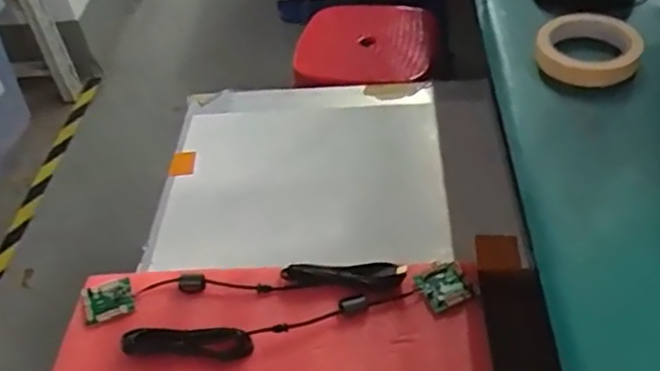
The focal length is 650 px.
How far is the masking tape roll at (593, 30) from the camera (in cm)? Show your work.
Endpoints: (534, 50), (644, 50)
Real size ≈ 11.3 cm
Apparent size = 644 − 534 = 110 px
Distance from the camera = focal length × real size ÷ apparent size = 650 × 11.3 ÷ 110 = 66.8 cm
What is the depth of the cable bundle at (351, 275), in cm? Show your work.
Endpoints: (280, 274), (406, 274)
Real size ≈ 15.2 cm
Apparent size = 406 − 280 = 126 px
Distance from the camera = focal length × real size ÷ apparent size = 650 × 15.2 ÷ 126 = 78.4 cm
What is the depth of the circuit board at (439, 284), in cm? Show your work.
Endpoints: (432, 264), (454, 305)
Real size ≈ 5.5 cm
Apparent size = √((454 − 432)² + (305 − 264)²) = 47 px
Distance from the camera = focal length × real size ÷ apparent size = 650 × 5.5 ÷ 47 = 76.1 cm
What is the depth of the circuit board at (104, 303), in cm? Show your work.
Endpoints: (83, 308), (133, 294)
Real size ≈ 6.3 cm
Apparent size = √((133 − 83)² + (308 − 294)²) = 52 px
Distance from the camera = focal length × real size ÷ apparent size = 650 × 6.3 ÷ 52 = 78.8 cm
